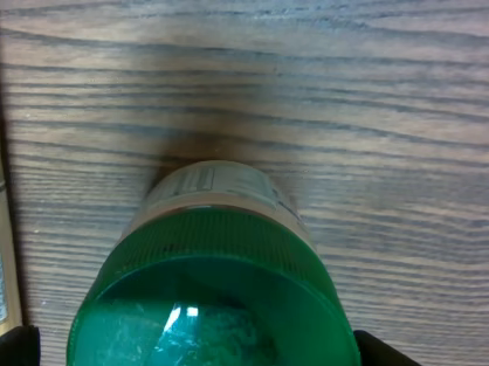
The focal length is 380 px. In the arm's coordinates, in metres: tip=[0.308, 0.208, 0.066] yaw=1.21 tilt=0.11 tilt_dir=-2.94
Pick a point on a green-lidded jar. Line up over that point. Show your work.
Green-lidded jar: at (213, 340)
Where the gripper would land: (192, 348)
Offset right in the image ≈ 0.005 m
Offset up in the image ≈ 0.013 m
Image right, in the arm's axes = (cos(yaw), sin(yaw)) = (cos(1.21), sin(1.21)) = (0.353, 0.936)
Image up, in the arm's axes = (-sin(yaw), cos(yaw)) = (-0.936, 0.353)
Move = offset right · image right + offset up · image up = 0.005 · (0.353, 0.936) + 0.013 · (-0.936, 0.353) = (-0.010, 0.009) m
Goal = tip + move = (0.308, 0.208) + (-0.010, 0.009) = (0.298, 0.217) m
Distance to move = √((-0.010)² + 0.009²) = 0.013 m
Lined up to begin with (within 0.02 m)? 0.013 < 0.02, so yes
